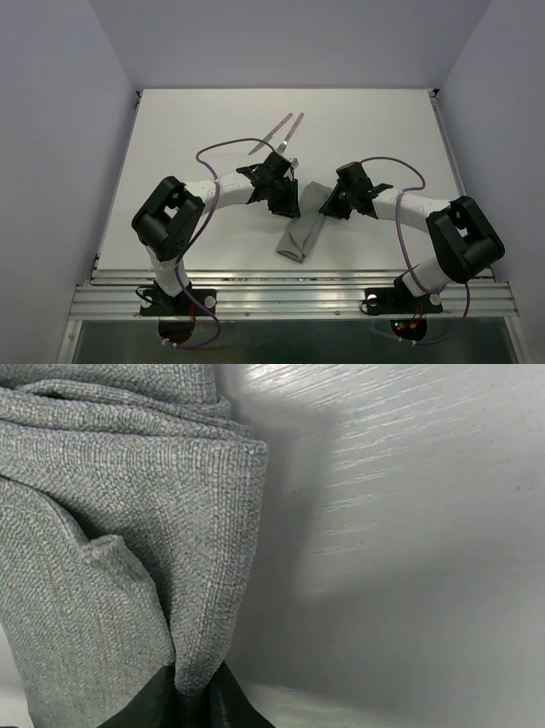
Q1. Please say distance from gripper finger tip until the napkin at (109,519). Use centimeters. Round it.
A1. The gap from the gripper tips to the napkin at (109,519) is around 5 cm.

